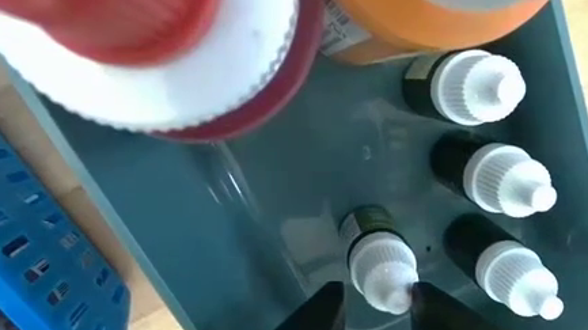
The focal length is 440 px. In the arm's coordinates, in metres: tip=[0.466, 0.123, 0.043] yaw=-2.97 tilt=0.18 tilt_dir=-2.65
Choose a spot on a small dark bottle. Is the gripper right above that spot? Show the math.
Small dark bottle: at (370, 231)
Where the gripper would land: (376, 300)
Offset right in the picture ~ 0.003 m
Offset up in the picture ~ 0.012 m
Picture right, in the arm's axes = (cos(yaw), sin(yaw)) = (cos(-2.97), sin(-2.97)) = (-0.985, -0.171)
Picture up, in the arm's axes = (-sin(yaw), cos(yaw)) = (0.171, -0.985)
Move = offset right * picture right + offset up * picture up = 0.003 * (-0.985, -0.171) + 0.012 * (0.171, -0.985) = (-0.001, -0.012) m
New position = tip + move = (0.466, 0.123) + (-0.001, -0.012) = (0.465, 0.111) m
Distance to move = sqrt((-0.001)**2 + (-0.012)**2) = 0.012 m
Lined up (within 0.02 m)? 0.012 < 0.02, so yes
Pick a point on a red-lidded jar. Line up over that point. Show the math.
Red-lidded jar: at (155, 44)
Where the gripper would land: (376, 300)
Offset right in the picture ~ -0.034 m
Offset up in the picture ~ 0.054 m
Picture right, in the arm's axes = (cos(yaw), sin(yaw)) = (cos(-2.97), sin(-2.97)) = (-0.985, -0.171)
Picture up, in the arm's axes = (-sin(yaw), cos(yaw)) = (0.171, -0.985)
Move = offset right * picture right + offset up * picture up = -0.034 * (-0.985, -0.171) + 0.054 * (0.171, -0.985) = (0.043, -0.047) m
New position = tip + move = (0.466, 0.123) + (0.043, -0.047) = (0.509, 0.076) m
Distance to move = sqrt(0.043**2 + (-0.047)**2) = 0.064 m
Lined up already (within 0.02 m)? 0.064 >= 0.02, so no
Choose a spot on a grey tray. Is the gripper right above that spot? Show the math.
Grey tray: at (583, 295)
Where the gripper would land: (376, 300)
Offset right in the picture ~ 0.064 m
Offset up in the picture ~ -0.007 m
Picture right, in the arm's axes = (cos(yaw), sin(yaw)) = (cos(-2.97), sin(-2.97)) = (-0.985, -0.171)
Picture up, in the arm's axes = (-sin(yaw), cos(yaw)) = (0.171, -0.985)
Move = offset right * picture right + offset up * picture up = 0.064 * (-0.985, -0.171) + (-0.007) * (0.171, -0.985) = (-0.064, -0.004) m
New position = tip + move = (0.466, 0.123) + (-0.064, -0.004) = (0.402, 0.119) m
Distance to move = sqrt((-0.064)**2 + (-0.004)**2) = 0.064 m
Lined up (within 0.02 m)? 0.064 >= 0.02, so no
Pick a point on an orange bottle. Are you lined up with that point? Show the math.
Orange bottle: at (425, 8)
Where the gripper would land: (376, 300)
Offset right in the picture ~ -0.005 m, ignoring height (the point only appears right of the landing spot because of the viewpoint)
Offset up in the picture ~ 0.060 m
Picture right, in the arm's axes = (cos(yaw), sin(yaw)) = (cos(-2.97), sin(-2.97)) = (-0.985, -0.171)
Picture up, in the arm's axes = (-sin(yaw), cos(yaw)) = (0.171, -0.985)
Move = offset right * picture right + offset up * picture up = -0.005 * (-0.985, -0.171) + 0.060 * (0.171, -0.985) = (0.015, -0.058) m
New position = tip + move = (0.466, 0.123) + (0.015, -0.058) = (0.481, 0.065) m
Distance to move = sqrt(0.015**2 + (-0.058)**2) = 0.060 m
Lined up (within 0.02 m)? 0.060 >= 0.02, so no
